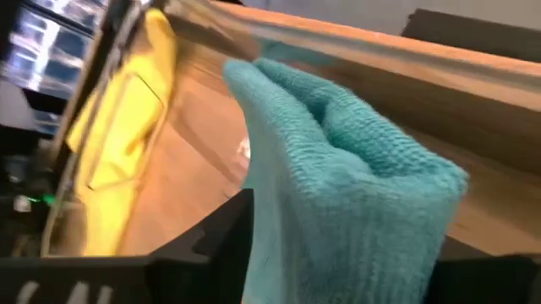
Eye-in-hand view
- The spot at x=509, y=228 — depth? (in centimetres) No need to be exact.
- 12 cm.
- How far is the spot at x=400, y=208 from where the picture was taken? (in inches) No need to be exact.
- 2 in.
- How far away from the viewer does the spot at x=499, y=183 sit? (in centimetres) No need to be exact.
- 12 cm.
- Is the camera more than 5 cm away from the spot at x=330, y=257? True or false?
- True.
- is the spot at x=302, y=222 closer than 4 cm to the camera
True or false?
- False.
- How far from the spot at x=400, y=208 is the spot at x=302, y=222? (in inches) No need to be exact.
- 1 in.
